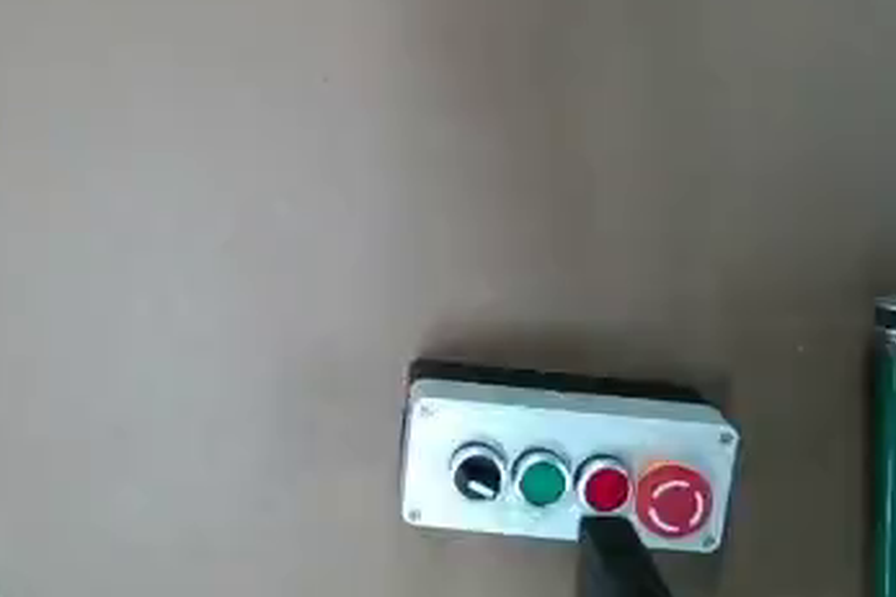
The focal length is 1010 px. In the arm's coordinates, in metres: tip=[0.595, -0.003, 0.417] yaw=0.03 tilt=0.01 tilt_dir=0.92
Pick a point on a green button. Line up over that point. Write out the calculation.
Green button: pixel (540, 487)
Spot straight below the gripper: (335, 207)
Offset right in the picture ≈ 0.105 m
Offset up in the picture ≈ -0.137 m
Picture right, in the arm's axes = (cos(yaw), sin(yaw)) = (cos(0.03), sin(0.03)) = (1.000, 0.030)
Picture up, in the arm's axes = (-sin(yaw), cos(yaw)) = (-0.030, 1.000)
Move = offset right * picture right + offset up * picture up = 0.105 * (1.000, 0.030) + (-0.137) * (-0.030, 1.000) = (0.109, -0.134) m
Target = tip + move = (0.595, -0.003) + (0.109, -0.134) = (0.704, -0.137) m
Length of the move = sqrt(0.109^2 + (-0.134)^2) = 0.173 m
Lined up before moving (within 0.02 m)? 0.173 >= 0.02, so no
